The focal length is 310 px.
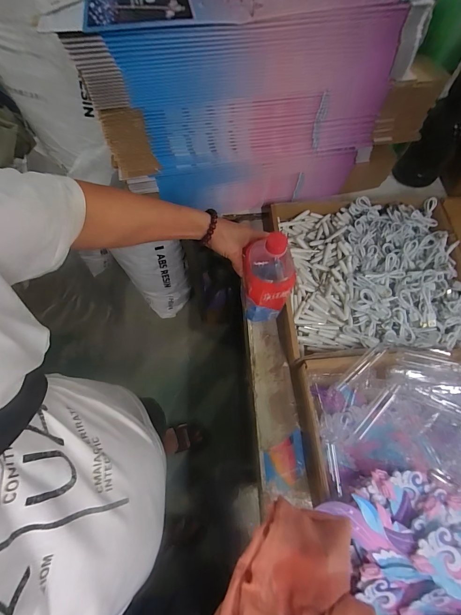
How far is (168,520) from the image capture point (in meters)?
1.081

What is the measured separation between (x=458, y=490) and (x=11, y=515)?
538 mm

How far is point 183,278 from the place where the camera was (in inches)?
47.13

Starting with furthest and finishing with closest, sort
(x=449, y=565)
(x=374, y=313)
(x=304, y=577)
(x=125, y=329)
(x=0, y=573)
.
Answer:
(x=125, y=329) → (x=374, y=313) → (x=449, y=565) → (x=304, y=577) → (x=0, y=573)

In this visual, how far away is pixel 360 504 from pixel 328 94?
0.642 m

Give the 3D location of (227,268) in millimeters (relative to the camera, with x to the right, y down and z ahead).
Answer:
(-8, -122, 968)

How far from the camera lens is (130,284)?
135.8 centimetres

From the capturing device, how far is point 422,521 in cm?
42.6

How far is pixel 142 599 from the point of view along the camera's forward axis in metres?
0.935

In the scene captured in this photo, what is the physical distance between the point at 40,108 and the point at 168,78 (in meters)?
0.667

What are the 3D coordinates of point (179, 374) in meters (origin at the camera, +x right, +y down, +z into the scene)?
(-0.211, 0.277, 1.260)

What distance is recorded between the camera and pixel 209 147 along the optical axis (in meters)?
0.556

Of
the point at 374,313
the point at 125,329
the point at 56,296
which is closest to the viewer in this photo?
the point at 374,313

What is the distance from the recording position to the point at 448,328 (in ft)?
1.845

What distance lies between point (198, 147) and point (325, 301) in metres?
0.374

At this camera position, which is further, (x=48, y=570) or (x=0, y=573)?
(x=48, y=570)

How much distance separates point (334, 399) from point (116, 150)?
57.4 centimetres

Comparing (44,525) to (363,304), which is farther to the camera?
(363,304)

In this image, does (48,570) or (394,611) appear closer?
(48,570)

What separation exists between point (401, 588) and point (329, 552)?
0.725 ft

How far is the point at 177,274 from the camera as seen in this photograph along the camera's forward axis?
116.4 centimetres

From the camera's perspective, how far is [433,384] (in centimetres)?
49.3

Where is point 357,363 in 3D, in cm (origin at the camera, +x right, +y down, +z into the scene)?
(22.0, 9.8, 53.0)
